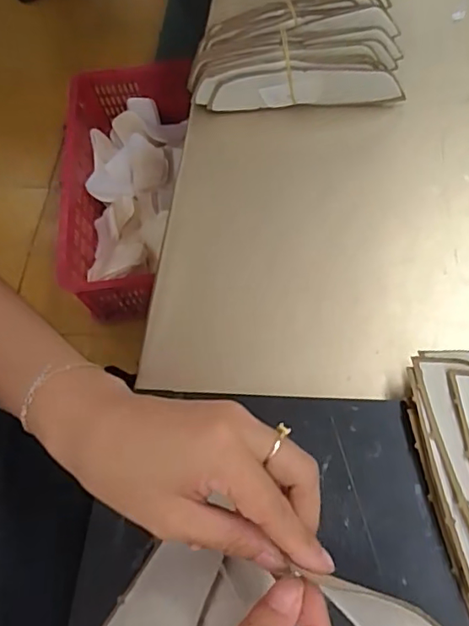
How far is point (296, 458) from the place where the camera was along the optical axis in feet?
0.864

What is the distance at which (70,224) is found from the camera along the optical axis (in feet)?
4.088

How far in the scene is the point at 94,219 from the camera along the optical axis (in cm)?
128.1

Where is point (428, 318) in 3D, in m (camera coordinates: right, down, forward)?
(0.156, 0.003, 0.406)

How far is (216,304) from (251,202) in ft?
0.361

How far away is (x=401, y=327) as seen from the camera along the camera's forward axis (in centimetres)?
40.6

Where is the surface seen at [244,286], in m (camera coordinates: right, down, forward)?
(0.011, -0.024, 0.429)

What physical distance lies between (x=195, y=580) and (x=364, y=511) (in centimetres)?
11.0

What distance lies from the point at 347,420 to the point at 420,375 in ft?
0.190

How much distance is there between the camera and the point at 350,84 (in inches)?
18.46

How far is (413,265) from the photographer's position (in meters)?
0.425

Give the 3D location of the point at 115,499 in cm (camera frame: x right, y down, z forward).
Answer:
(-5.3, 8.5, 26.6)

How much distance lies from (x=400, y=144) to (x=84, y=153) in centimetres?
106.2

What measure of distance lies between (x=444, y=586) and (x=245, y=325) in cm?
21.4

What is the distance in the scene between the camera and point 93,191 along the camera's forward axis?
4.227ft

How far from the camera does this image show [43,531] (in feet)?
1.274

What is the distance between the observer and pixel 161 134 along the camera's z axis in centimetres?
135.7
